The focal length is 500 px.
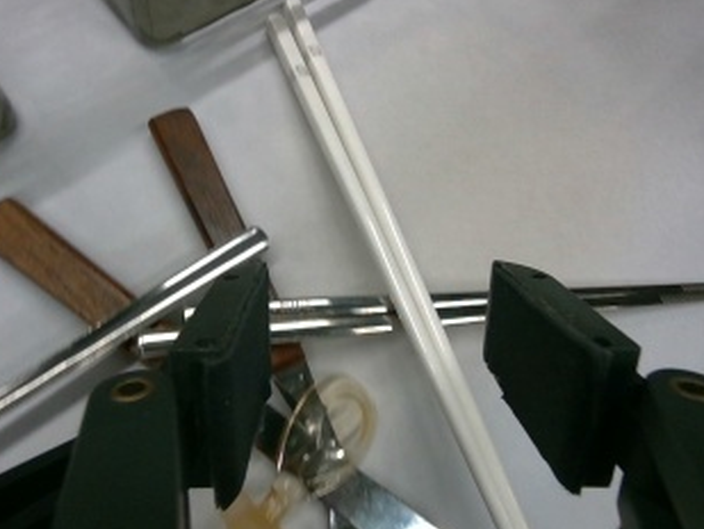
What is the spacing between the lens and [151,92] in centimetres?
18.1

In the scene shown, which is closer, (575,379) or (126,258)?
(575,379)

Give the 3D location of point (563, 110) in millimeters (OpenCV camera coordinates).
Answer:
(98, -71, 231)

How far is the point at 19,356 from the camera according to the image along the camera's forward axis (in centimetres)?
14.4

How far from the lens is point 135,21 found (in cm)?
17.6

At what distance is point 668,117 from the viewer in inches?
9.76

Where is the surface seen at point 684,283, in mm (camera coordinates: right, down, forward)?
(143, 8, 215)

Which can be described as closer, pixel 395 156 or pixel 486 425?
pixel 486 425

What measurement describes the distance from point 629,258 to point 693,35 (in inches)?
5.98

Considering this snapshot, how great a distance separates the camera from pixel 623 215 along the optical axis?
0.724 feet

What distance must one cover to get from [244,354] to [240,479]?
1.9cm

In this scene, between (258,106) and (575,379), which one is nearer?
(575,379)

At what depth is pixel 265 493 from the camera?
141mm

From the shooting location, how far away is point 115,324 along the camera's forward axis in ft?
0.470

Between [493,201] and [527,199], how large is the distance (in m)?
0.016

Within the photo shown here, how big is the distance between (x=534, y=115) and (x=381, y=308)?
12.5cm

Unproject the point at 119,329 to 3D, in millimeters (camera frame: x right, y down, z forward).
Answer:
(-68, 19, 143)

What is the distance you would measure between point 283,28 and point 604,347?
0.597 ft

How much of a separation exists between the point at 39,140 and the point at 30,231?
38 millimetres

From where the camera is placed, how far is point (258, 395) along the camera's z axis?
0.286 ft

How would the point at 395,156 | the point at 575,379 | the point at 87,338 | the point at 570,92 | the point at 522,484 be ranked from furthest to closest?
1. the point at 570,92
2. the point at 395,156
3. the point at 522,484
4. the point at 87,338
5. the point at 575,379

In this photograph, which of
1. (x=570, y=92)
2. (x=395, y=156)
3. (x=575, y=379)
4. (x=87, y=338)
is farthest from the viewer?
(x=570, y=92)

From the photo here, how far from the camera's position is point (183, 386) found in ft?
0.229
